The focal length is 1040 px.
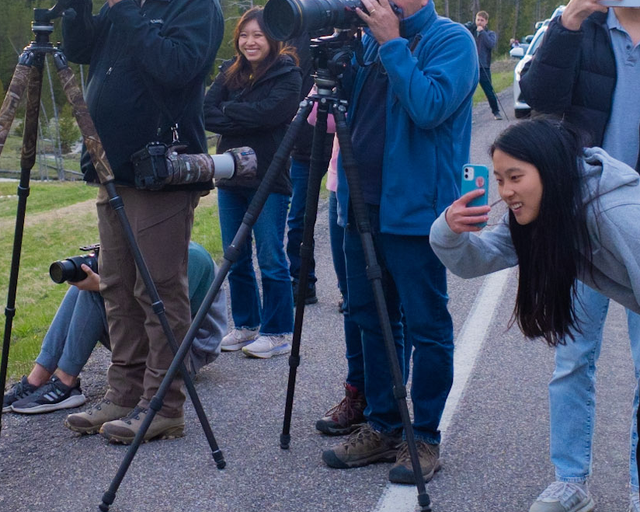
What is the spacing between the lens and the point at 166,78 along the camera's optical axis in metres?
4.66

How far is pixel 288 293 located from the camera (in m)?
6.71

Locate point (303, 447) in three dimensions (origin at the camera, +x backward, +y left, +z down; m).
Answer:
(-4.90, 0.08, 0.87)

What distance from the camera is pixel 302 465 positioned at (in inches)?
184

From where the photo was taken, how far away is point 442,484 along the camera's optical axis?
4464 mm

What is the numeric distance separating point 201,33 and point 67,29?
0.61 meters

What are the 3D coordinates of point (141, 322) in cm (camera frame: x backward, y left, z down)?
(-519, 89, 32)

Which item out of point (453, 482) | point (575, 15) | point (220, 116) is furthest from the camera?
point (220, 116)

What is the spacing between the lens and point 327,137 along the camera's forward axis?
442 centimetres

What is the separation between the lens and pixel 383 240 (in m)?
4.50

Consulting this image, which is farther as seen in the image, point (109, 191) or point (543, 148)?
point (109, 191)

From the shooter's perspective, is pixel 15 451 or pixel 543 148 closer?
pixel 543 148

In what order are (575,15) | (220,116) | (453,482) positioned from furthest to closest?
(220,116) > (453,482) > (575,15)

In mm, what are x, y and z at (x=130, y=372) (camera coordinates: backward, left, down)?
(-5260, 952, 576)

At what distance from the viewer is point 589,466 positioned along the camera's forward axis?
4126 millimetres

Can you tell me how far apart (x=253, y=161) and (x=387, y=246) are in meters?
1.63

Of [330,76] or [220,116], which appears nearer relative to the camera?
[330,76]

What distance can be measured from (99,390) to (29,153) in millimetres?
1515

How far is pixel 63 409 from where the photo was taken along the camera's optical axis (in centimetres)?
551

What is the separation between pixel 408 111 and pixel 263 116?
237 centimetres

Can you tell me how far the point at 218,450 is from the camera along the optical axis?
15.1ft

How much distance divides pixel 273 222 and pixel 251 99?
82 cm

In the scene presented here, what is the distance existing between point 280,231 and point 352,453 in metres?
2.48
